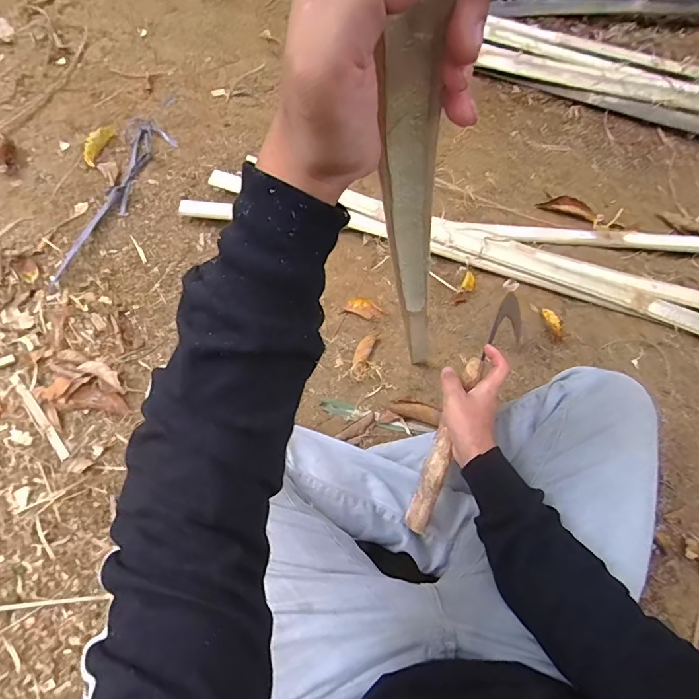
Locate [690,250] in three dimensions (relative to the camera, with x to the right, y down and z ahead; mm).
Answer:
(568, -164, 744)

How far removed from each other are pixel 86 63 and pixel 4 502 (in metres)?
0.971

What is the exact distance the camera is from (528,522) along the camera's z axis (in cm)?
44.9

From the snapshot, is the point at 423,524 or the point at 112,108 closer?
the point at 423,524

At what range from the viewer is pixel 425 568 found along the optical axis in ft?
1.832

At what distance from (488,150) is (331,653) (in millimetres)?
887

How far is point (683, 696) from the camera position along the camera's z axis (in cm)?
33.5

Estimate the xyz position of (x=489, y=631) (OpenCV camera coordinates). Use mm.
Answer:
(136, 273, 432)

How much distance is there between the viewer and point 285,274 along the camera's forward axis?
0.688ft

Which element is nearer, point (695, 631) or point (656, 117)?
point (695, 631)

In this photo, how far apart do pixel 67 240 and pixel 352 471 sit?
710 millimetres

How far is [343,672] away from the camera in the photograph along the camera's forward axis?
0.427m

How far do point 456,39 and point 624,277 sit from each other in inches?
27.30

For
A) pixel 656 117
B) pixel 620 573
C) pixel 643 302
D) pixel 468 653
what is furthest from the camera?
pixel 656 117

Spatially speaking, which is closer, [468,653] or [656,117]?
[468,653]

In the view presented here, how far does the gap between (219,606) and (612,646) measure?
0.350 m

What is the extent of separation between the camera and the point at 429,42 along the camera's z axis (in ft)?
0.596

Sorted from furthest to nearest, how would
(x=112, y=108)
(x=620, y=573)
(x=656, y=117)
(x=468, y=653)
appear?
(x=112, y=108), (x=656, y=117), (x=620, y=573), (x=468, y=653)

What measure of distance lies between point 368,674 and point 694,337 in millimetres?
669

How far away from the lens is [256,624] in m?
0.229

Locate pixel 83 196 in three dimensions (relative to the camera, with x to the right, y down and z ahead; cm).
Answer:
(-52.7, -30.3, 88.6)

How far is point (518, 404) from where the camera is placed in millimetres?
558

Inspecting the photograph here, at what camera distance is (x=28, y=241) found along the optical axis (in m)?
0.841
